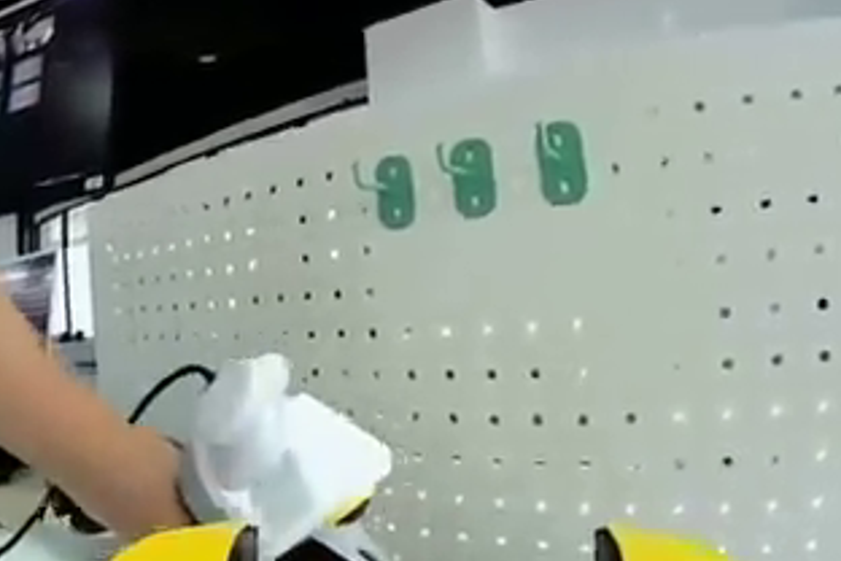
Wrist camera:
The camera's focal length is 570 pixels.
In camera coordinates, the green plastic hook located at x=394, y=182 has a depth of 34.4cm.
